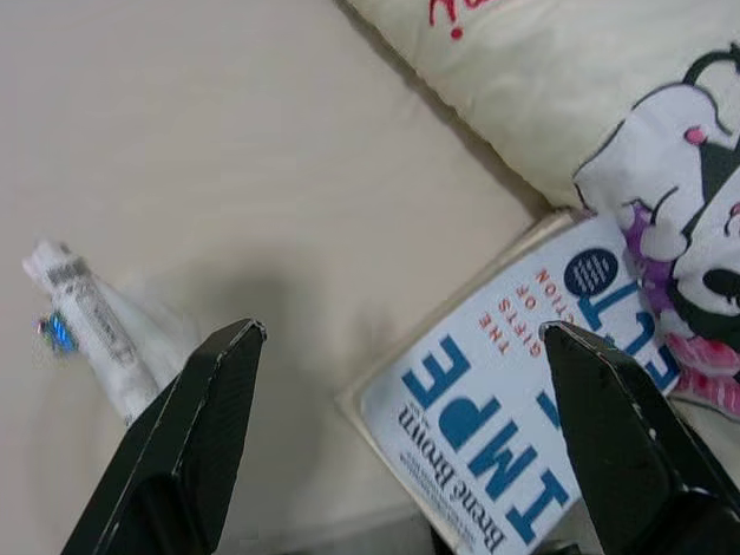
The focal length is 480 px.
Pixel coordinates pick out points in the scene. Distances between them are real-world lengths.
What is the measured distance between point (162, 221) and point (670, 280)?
32.5 centimetres

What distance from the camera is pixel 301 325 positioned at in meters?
0.314

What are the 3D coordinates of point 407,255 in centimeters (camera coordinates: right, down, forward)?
(2.7, -1.6, 33.8)

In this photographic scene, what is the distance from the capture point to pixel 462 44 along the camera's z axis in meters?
0.311

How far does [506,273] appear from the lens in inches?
12.11

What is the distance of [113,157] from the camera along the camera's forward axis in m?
0.322

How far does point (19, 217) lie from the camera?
30.3 cm

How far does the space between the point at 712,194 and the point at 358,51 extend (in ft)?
0.875

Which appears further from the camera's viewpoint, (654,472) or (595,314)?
(595,314)

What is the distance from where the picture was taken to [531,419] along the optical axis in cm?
30.5

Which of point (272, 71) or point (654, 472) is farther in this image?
point (272, 71)

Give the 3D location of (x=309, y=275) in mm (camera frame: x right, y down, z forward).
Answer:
(-40, -1, 323)

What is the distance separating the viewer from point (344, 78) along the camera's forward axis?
366 millimetres

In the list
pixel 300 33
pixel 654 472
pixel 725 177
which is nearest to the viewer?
pixel 654 472

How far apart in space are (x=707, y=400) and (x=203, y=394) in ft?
1.172

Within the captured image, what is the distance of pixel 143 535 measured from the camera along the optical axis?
0.211 ft

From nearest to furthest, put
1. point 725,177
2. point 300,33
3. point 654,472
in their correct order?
point 654,472
point 725,177
point 300,33

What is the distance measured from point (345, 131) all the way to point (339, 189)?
4.8 cm

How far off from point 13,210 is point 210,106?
144 mm

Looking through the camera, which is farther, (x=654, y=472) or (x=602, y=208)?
(x=602, y=208)

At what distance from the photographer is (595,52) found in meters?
0.281

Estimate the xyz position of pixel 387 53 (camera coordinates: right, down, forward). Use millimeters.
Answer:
(14, -180, 379)

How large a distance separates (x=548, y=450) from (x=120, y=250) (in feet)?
0.999
